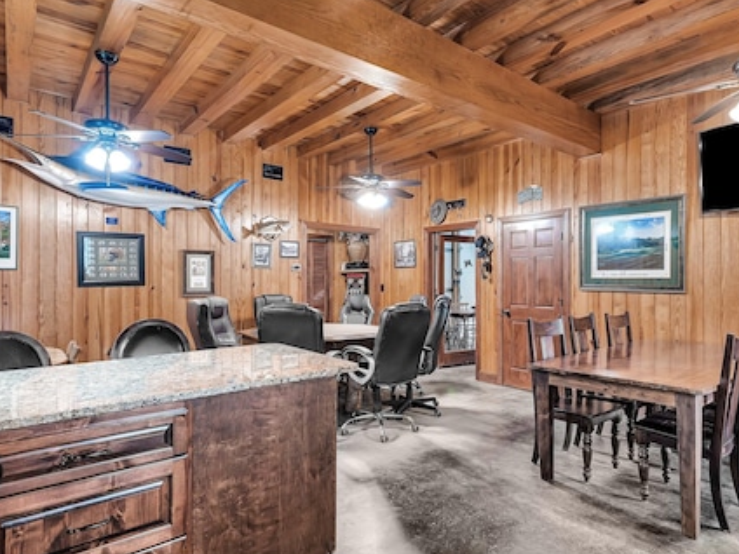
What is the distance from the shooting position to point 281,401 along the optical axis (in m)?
1.82

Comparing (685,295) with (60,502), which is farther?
(685,295)

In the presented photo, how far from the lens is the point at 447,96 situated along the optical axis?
3121 millimetres

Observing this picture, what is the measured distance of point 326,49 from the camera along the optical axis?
8.36 feet

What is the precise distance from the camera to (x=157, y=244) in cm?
525

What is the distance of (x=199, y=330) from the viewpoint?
14.7ft

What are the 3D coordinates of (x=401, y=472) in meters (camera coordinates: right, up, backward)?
(0.22, -1.24, -3.02)

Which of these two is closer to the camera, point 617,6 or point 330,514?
point 330,514

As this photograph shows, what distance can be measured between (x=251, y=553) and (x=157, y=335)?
1307 mm

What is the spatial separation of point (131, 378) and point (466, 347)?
20.6 feet

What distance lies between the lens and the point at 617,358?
3029 millimetres

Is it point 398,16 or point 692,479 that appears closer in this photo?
point 692,479

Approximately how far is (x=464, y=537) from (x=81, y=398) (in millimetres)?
1743

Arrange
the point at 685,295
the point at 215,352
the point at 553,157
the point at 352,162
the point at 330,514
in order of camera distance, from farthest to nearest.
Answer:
the point at 352,162 > the point at 553,157 > the point at 685,295 > the point at 215,352 > the point at 330,514

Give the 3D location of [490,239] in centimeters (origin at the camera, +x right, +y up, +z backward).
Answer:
(147, 45, -564)

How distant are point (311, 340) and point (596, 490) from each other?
2.14 m

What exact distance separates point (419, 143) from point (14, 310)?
4.30 meters

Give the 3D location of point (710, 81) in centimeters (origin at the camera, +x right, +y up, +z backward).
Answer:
(258, 148, -344)

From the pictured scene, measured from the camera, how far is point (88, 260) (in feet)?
15.8

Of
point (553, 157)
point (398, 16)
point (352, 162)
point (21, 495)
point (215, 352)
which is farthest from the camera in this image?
point (352, 162)

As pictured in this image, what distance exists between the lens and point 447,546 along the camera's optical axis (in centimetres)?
218

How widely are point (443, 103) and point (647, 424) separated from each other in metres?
2.36

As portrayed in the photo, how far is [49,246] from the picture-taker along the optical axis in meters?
4.65
